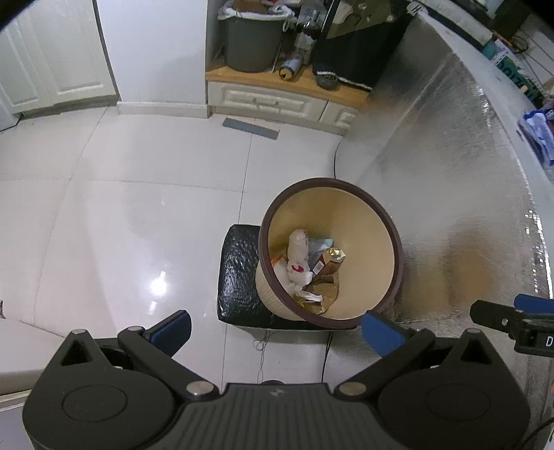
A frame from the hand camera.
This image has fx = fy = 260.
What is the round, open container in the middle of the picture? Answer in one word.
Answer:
bin
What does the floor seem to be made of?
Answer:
It seems to be made of glossy, pale tiles.
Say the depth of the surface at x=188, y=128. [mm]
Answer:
984 mm.
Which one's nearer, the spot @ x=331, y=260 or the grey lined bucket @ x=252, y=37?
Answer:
The spot @ x=331, y=260.
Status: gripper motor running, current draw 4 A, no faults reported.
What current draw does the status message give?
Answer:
4 A
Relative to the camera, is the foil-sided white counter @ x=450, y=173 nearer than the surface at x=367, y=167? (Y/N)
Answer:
Y.
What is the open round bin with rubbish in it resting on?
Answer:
a black textured block
